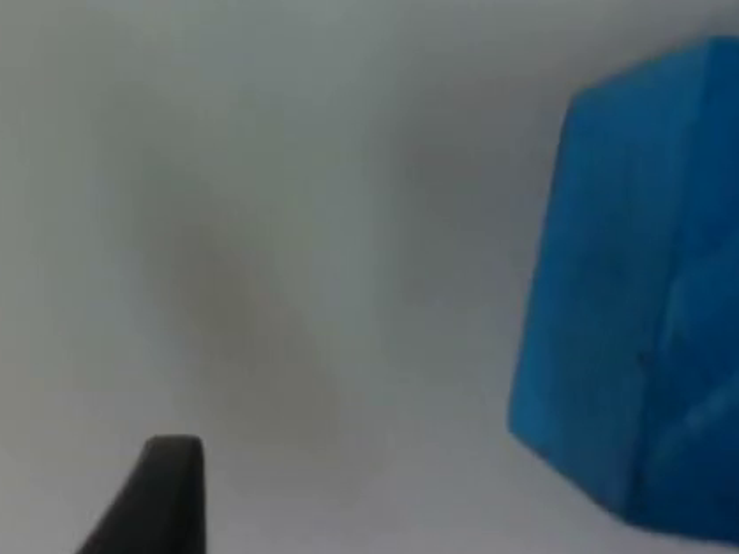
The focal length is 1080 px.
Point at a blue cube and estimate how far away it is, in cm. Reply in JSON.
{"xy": [665, 291], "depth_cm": 10.7}
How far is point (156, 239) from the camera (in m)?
0.158
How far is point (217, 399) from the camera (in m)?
0.157
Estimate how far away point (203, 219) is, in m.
0.158
